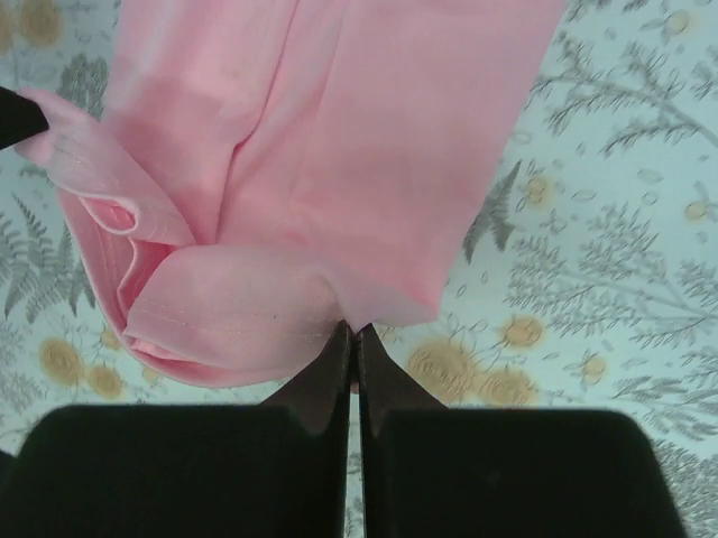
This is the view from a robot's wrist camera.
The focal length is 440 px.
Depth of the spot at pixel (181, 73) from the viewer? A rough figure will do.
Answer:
234 millimeters
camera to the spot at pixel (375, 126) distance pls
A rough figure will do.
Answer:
235 millimeters
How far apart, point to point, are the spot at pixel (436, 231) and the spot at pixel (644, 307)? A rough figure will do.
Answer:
120 millimeters
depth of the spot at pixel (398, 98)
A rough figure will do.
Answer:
230 millimeters
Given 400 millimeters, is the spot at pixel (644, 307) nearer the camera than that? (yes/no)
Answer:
yes
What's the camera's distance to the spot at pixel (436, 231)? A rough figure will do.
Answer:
243 millimeters
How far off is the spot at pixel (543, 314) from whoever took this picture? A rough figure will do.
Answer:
250 millimeters
